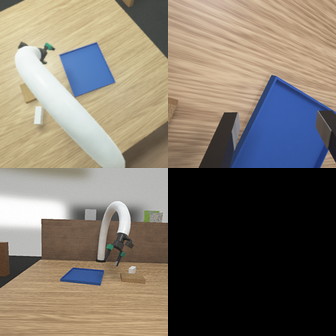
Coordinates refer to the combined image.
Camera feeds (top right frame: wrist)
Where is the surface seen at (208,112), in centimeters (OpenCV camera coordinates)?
(-6.2, 4.1, 20.7)

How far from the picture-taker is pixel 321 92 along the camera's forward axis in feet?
0.96

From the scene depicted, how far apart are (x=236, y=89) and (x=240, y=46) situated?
0.06 metres

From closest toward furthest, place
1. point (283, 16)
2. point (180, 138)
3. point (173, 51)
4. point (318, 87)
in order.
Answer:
1. point (173, 51)
2. point (180, 138)
3. point (283, 16)
4. point (318, 87)

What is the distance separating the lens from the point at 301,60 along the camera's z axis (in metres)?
0.26

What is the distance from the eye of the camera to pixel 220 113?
0.702 ft

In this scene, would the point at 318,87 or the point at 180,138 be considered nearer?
the point at 180,138

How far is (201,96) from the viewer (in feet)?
0.65

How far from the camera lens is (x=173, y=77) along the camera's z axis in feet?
0.60

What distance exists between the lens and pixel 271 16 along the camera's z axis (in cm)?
21.8

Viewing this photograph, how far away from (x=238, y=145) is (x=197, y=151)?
0.198ft

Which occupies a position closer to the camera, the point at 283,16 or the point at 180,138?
the point at 180,138

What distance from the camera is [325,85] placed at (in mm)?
295

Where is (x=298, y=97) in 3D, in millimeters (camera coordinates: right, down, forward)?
(90, 27, 267)

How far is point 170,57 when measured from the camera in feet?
0.58

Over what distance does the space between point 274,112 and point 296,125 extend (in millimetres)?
66
